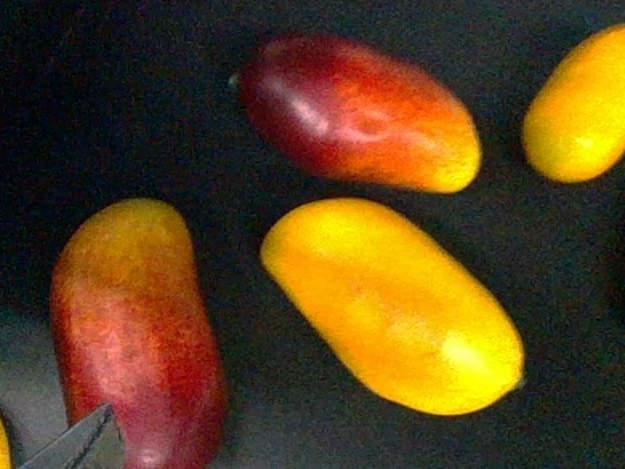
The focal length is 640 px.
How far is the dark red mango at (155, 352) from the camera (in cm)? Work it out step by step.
Physical span ~ 5.7 cm
Edges: (59, 374), (216, 339)
Apparent span = sqrt((216 - 59)**2 + (374 - 339)**2) = 161 px
Depth = focal length * physical span / apparent span = 640 * 5.7 / 161 = 22.7 cm
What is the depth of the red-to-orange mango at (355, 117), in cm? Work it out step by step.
Physical span ~ 6.2 cm
Edges: (340, 180), (373, 48)
Apparent span = sqrt((373 - 340)**2 + (180 - 48)**2) = 136 px
Depth = focal length * physical span / apparent span = 640 * 6.2 / 136 = 29.2 cm
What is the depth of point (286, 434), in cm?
27.1
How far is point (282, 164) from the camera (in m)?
0.310
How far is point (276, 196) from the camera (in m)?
0.303
